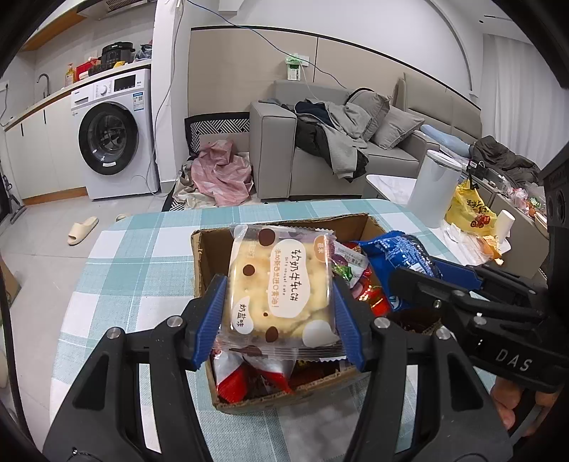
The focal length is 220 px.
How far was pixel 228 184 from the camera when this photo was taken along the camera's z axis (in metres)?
1.707

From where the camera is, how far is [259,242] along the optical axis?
12.9cm

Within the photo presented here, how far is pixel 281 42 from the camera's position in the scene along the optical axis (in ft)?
5.319

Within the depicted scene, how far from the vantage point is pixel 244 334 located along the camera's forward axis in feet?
0.334

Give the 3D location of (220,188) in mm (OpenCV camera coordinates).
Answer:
(-446, -260, 1621)

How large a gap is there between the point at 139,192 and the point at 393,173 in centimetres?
213.4

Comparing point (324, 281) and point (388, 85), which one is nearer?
point (324, 281)

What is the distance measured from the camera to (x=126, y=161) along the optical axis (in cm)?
136.5

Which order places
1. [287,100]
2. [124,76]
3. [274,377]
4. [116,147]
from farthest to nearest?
[287,100]
[116,147]
[124,76]
[274,377]

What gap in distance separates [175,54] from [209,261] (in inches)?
69.22

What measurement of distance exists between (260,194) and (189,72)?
1486 millimetres

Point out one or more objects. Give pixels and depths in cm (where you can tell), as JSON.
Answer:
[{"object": "yellow bag", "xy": [469, 210]}, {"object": "open cardboard box", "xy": [210, 256], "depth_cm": 25.0}, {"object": "washing machine", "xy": [114, 135], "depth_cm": 132.7}, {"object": "grey sofa", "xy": [285, 156], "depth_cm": 138.3}, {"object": "slipper", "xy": [82, 231]}, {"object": "blue bag", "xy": [395, 252]}]

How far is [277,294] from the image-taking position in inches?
4.37

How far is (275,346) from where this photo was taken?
0.329 feet

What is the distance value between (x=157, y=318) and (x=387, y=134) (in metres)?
2.005

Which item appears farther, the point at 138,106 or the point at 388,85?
the point at 388,85

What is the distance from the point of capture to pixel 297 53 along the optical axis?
1705mm

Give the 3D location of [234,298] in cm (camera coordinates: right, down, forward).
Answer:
(-2.3, 4.0, 11.0)
